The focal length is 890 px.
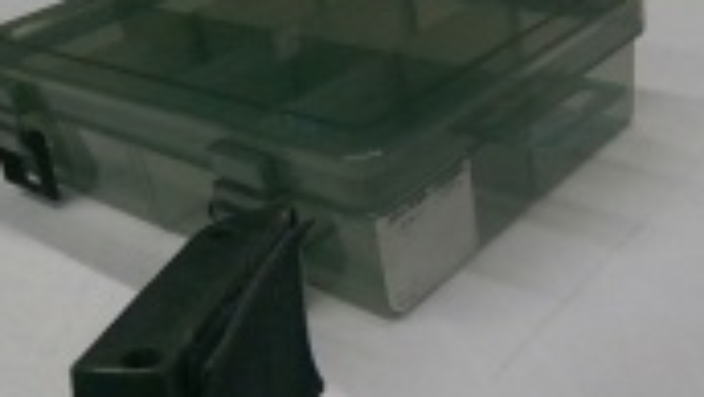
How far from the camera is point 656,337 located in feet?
0.654

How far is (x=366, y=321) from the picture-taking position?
0.740ft

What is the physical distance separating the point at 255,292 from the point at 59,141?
0.746ft

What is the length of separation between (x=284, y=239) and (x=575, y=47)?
0.169 m

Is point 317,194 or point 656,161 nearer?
point 317,194

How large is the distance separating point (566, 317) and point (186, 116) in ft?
0.357

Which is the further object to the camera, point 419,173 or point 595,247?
point 595,247

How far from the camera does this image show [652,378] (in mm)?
188

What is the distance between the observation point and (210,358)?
0.078m

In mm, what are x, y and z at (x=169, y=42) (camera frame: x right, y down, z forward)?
(-61, -53, 324)

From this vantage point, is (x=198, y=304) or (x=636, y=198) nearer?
(x=198, y=304)

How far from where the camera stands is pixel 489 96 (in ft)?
0.729

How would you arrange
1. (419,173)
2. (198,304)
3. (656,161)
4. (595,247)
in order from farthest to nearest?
(656,161) → (595,247) → (419,173) → (198,304)

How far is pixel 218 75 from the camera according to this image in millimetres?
276

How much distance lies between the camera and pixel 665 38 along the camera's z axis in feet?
1.143

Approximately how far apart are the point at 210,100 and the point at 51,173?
0.088 meters

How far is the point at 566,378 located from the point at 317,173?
2.90 inches

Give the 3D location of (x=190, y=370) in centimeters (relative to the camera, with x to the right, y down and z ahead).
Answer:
(-1.3, 1.4, 7.6)

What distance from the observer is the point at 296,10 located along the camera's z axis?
13.14 inches

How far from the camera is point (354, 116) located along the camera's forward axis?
221 mm

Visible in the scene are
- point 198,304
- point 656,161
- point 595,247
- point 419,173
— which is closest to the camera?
point 198,304

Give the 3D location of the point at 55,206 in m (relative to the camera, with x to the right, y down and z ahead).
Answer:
(-0.095, 0.003, 0.311)
